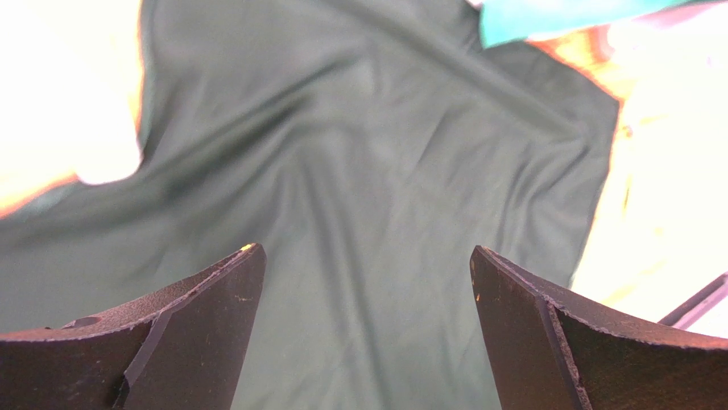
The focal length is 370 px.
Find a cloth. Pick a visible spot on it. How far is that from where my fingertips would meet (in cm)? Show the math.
Where the fingertips would meet: at (367, 255), depth ≈ 14.9 cm
Cloth: at (362, 144), depth ≈ 29.6 cm
Forward = object depth − fingertip depth = 29.6 − 14.9 = 14.7 cm
Right of the fingertips ≈ -0.5 cm
Down from the fingertips ≈ -7.0 cm
Distance = √(forward² + right² + down²) = √(14.7² + (-0.5)² + (-7.0)²) = 16.3 cm
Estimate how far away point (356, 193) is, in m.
0.29
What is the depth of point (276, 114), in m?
0.27
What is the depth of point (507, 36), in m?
0.34
